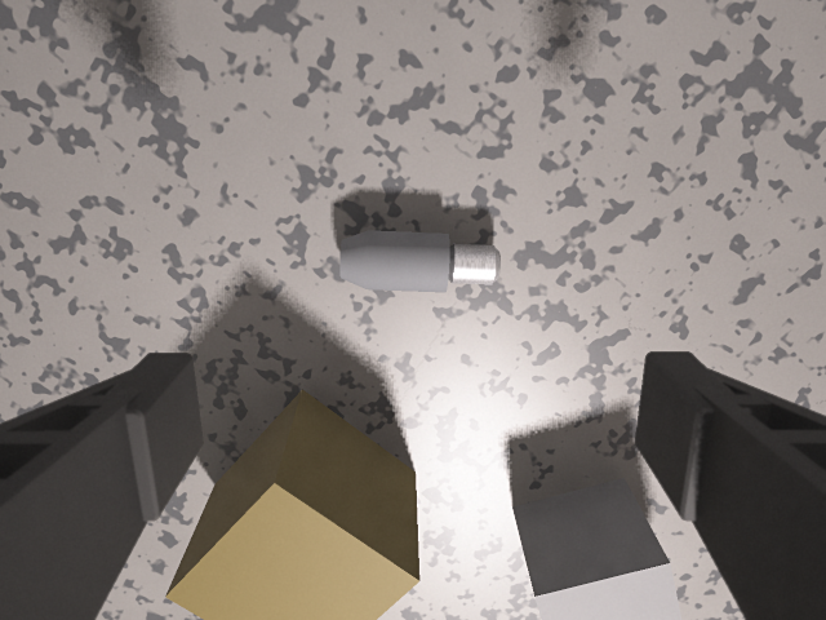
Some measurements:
Centering the claw on the plug means moving it 0.1 cm left and 1.3 cm up.
The off-center distance of the cube seen at (303, 527) from the gripper centerline is 2.8 cm left.
Aligning the claw with the surface at (136, 224) in the tool frame takes 7.7 cm left and 2.0 cm up.
In this image, the surface at (614, 425) sits on the gripper's right.
In the tool frame, the up-or-down offset from the tool line to the surface at (40, 124) is 4.6 cm up.
In camera coordinates, the plug has a depth of 16.2 cm.
